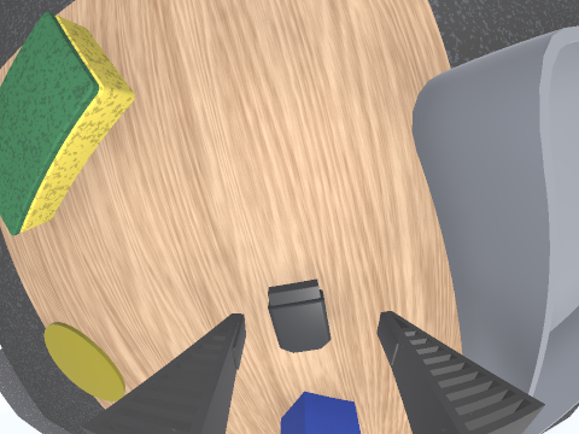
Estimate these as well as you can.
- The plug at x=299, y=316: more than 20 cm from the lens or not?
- No.
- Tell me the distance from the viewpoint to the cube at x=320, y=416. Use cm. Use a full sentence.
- The cube at x=320, y=416 appears at a camera distance of 14 cm.
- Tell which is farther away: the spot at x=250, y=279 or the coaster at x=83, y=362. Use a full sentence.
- In terms of distance to the camera, between the spot at x=250, y=279 and the coaster at x=83, y=362 the larger belongs to the coaster at x=83, y=362.
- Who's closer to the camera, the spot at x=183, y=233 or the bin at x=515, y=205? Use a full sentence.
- For the spot at x=183, y=233 versus the bin at x=515, y=205, closer to the camera is the bin at x=515, y=205.
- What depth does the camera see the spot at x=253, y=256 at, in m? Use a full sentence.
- From the lens, the spot at x=253, y=256 is about 0.13 m away.
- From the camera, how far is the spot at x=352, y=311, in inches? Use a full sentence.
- The spot at x=352, y=311 appears at a camera distance of 5 in.
